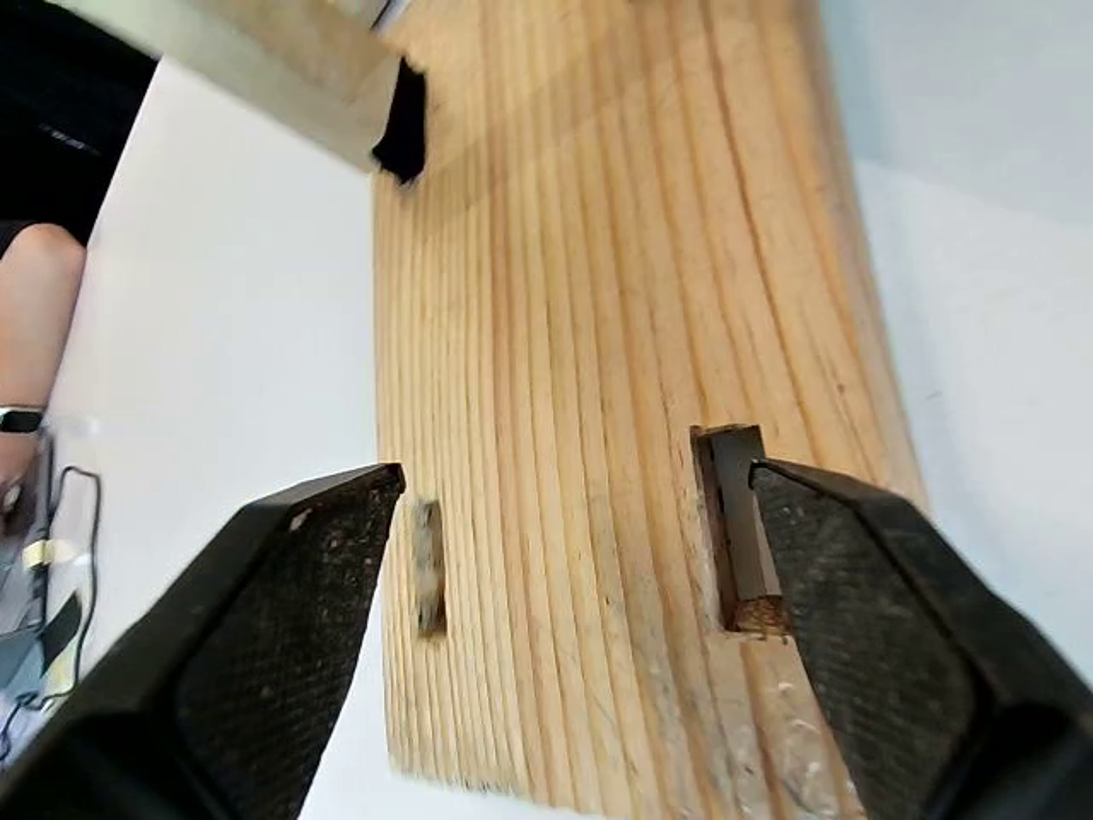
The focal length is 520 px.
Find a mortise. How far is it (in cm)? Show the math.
Position in the image: (745, 593)
Edges: (723, 428), (750, 630)
Span in pixels = sqrt((750 - 723)**2 + (630 - 428)**2) = 204 px
True span ~ 4.2 cm
Distance from the camera = focal length * true span / span in pixels = 520 * 4.2 / 204 = 10.7 cm
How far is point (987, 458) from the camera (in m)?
0.095
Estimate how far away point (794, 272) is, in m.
0.108
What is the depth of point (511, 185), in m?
0.165
